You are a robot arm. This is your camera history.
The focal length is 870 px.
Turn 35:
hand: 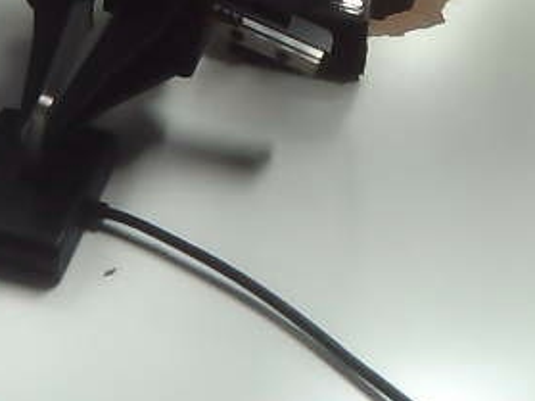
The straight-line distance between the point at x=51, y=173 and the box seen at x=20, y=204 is 2.0 centimeters.
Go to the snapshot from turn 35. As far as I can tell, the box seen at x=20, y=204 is 32.9 centimeters from the camera.
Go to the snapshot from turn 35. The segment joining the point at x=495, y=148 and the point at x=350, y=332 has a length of 13.4 centimeters.
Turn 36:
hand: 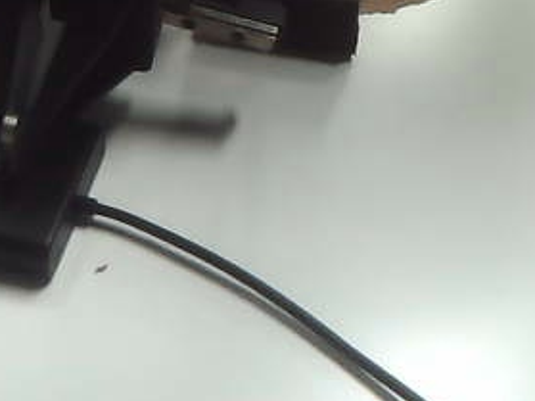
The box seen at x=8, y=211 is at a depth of 31.7 centimeters.
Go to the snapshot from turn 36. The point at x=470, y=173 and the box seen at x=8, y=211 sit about 19.5 centimeters from each other.
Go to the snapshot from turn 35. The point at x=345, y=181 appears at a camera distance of 38.8 centimeters.
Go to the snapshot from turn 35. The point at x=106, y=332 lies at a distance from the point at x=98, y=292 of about 1.9 centimeters.
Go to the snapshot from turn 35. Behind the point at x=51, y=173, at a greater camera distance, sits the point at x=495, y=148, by 7.3 centimeters.
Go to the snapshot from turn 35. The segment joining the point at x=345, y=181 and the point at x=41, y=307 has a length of 14.4 centimeters.
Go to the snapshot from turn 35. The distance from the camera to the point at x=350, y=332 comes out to 33.0 centimeters.
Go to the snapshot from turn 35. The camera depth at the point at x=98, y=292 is 33.4 centimeters.
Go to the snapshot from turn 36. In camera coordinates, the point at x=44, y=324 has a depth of 31.5 centimeters.
